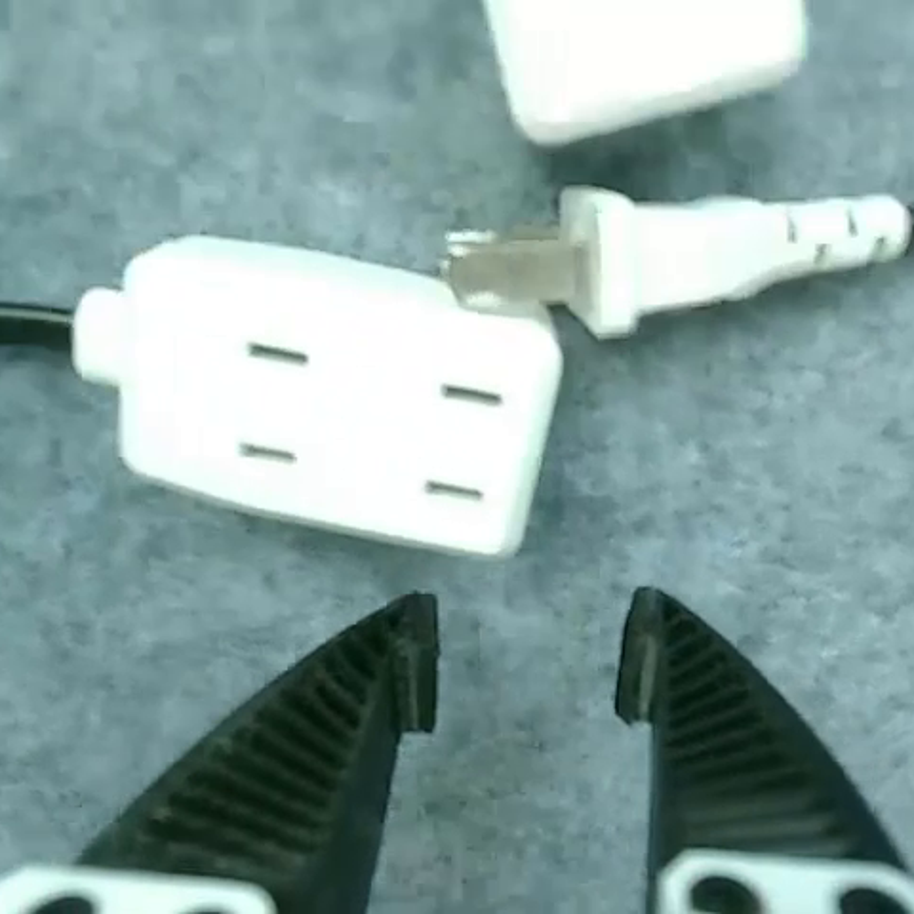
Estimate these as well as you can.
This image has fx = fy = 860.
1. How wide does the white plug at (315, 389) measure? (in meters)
~0.032 meters
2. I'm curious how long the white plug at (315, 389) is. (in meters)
~0.057 meters
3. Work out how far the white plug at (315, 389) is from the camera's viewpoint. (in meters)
~0.098 meters
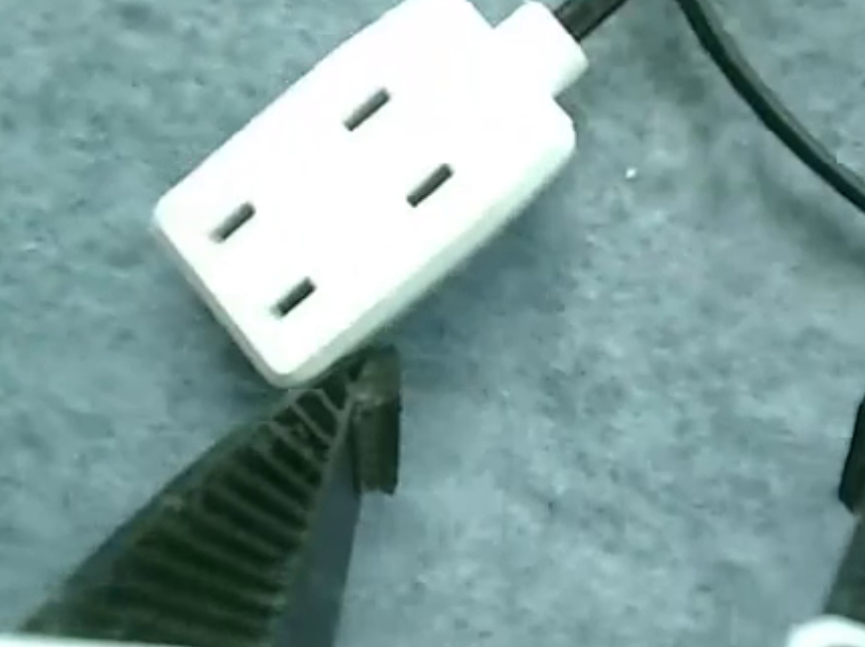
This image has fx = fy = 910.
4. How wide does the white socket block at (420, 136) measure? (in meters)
~0.029 meters
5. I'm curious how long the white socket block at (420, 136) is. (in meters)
~0.054 meters
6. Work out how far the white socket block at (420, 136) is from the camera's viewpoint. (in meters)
~0.107 meters
